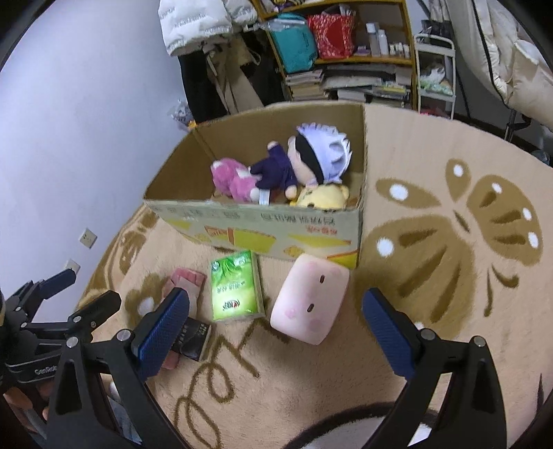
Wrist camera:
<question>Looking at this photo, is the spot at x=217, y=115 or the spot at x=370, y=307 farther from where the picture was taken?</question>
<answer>The spot at x=217, y=115.</answer>
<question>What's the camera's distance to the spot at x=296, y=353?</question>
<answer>0.185 m.</answer>
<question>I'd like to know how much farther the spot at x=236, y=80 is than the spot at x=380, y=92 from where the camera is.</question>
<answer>0.122 m.</answer>
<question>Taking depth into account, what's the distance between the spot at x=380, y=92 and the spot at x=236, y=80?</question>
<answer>0.748 m.</answer>
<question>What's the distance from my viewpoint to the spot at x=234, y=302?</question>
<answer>0.205 m.</answer>
